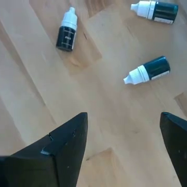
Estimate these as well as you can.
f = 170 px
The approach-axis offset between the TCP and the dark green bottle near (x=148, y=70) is 7.4 centimeters.
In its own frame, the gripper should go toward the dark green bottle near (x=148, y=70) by 2.6 centimeters to the right and 1.7 centimeters up.
